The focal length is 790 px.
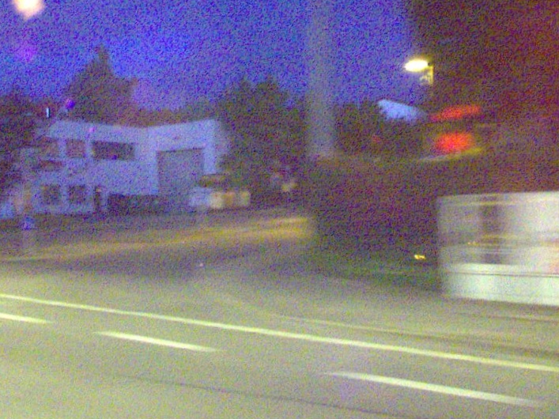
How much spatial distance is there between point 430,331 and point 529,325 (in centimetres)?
111

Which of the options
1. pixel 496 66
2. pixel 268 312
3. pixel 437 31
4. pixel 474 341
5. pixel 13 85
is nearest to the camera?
pixel 474 341

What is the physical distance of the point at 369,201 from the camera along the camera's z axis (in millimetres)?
13906

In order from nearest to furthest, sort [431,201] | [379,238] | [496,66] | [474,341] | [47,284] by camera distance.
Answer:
[474,341] < [431,201] < [379,238] < [47,284] < [496,66]

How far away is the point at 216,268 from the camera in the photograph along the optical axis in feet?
58.2

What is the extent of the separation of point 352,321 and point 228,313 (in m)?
2.11

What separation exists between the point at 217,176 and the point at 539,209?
45.9m

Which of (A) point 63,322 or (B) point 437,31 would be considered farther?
(B) point 437,31

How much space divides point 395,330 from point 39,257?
48.3ft

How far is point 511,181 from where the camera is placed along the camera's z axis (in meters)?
11.7

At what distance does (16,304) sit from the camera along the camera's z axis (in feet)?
40.8

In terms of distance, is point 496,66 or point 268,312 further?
point 496,66

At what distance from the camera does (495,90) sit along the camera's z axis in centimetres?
2296

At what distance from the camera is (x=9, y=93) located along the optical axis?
34.3 m

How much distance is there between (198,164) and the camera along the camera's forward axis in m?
58.8

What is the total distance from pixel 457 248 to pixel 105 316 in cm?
542

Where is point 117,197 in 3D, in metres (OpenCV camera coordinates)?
(-11.99, -0.90, 57.28)

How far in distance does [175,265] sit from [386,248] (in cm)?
733

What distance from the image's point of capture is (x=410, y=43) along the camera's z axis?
21.1 m

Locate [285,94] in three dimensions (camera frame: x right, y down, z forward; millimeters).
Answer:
(246, -8101, 58038)

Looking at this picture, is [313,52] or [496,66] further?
[496,66]

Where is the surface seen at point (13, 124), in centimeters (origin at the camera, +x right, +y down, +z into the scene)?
(-1186, -369, 3392)

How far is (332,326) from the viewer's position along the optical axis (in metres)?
10.2
